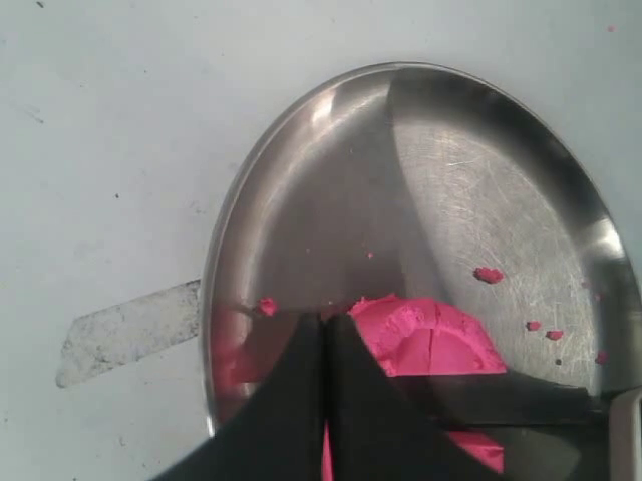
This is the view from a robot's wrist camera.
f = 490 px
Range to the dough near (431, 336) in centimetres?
18.9 cm
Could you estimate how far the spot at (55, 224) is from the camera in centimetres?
17.0 cm
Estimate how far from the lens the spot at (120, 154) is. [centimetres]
18.6 cm
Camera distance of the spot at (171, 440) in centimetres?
17.1 cm
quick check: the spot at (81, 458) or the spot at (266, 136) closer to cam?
the spot at (81, 458)
